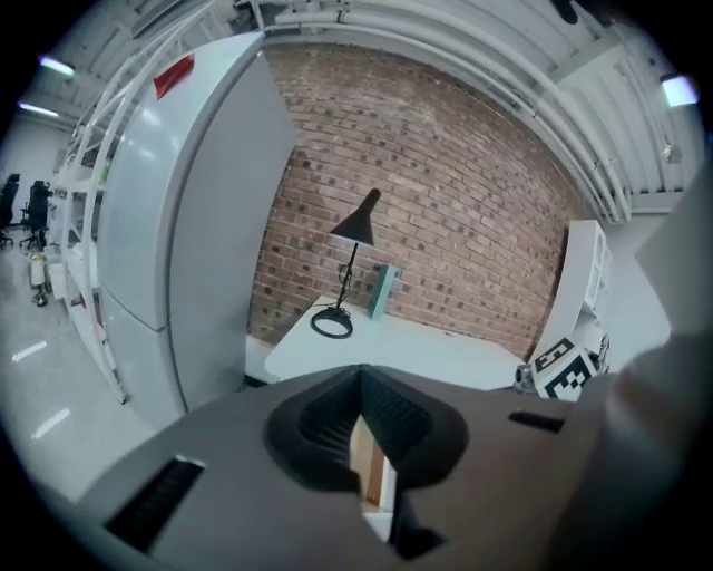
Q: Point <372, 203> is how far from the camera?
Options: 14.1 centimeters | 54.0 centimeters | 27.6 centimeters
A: 54.0 centimeters
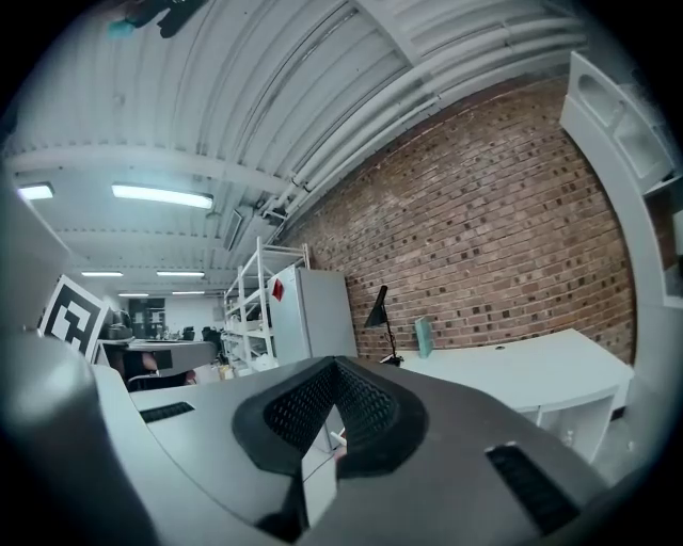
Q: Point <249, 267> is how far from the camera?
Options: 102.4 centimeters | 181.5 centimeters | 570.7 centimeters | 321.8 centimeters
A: 181.5 centimeters
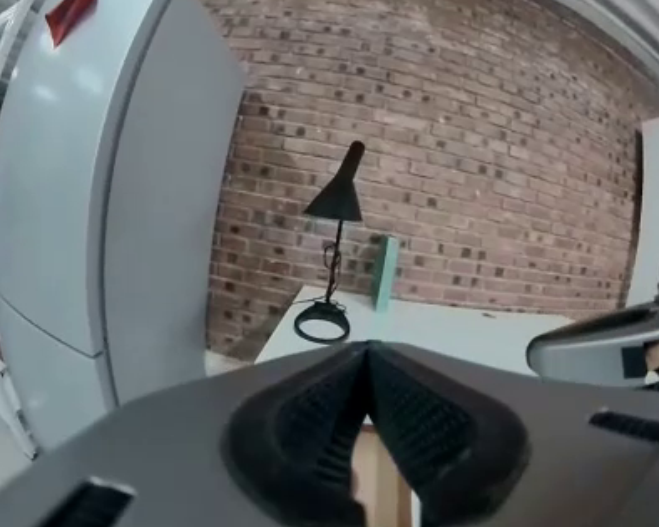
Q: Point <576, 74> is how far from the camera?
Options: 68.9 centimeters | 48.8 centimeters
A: 68.9 centimeters
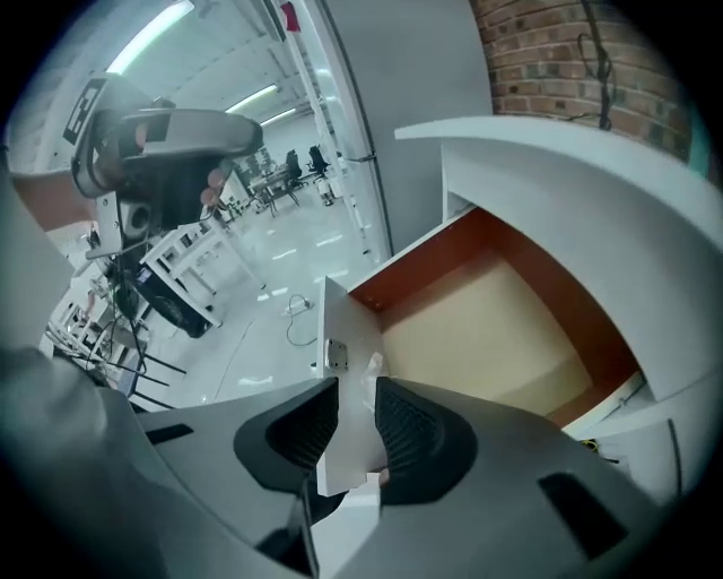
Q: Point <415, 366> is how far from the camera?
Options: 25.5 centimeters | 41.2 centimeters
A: 25.5 centimeters
